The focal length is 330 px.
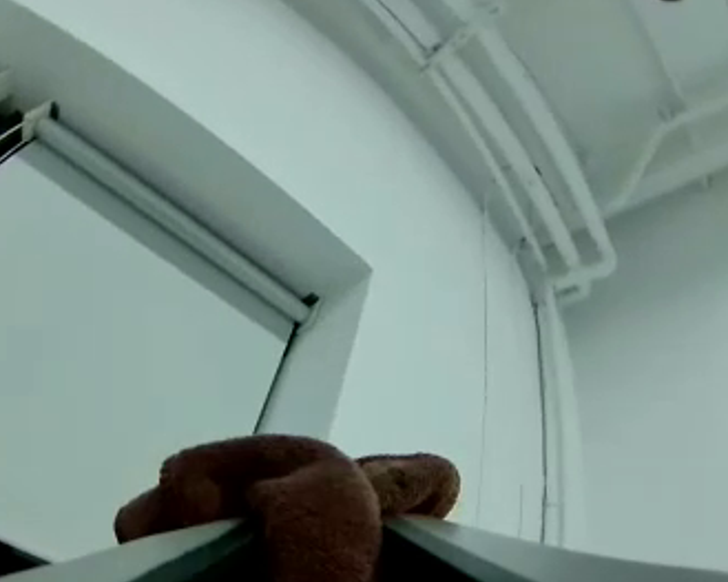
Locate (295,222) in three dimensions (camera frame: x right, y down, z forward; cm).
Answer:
(-13.0, -13.5, 64.1)

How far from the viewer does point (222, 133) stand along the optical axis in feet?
1.787

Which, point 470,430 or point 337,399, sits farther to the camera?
point 470,430

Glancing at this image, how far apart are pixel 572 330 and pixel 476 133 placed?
3.908ft

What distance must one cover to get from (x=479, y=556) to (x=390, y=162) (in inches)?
42.20

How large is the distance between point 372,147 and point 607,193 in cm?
156.3

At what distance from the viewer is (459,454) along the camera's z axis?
0.701m

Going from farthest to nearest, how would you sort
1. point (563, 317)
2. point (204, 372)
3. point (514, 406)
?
point (563, 317)
point (514, 406)
point (204, 372)

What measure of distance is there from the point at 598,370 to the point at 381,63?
177.8 cm

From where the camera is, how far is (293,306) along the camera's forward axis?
0.742 meters

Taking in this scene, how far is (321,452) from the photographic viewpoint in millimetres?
99

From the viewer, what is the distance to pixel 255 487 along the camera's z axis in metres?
0.090

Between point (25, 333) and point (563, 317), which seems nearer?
point (25, 333)

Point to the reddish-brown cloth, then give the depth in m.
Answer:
(293, 516), 0.082 m

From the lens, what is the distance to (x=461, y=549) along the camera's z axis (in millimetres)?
69

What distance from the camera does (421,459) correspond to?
0.116m

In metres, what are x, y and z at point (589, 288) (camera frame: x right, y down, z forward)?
(1.339, -0.054, 1.843)

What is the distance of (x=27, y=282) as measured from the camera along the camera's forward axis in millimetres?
383
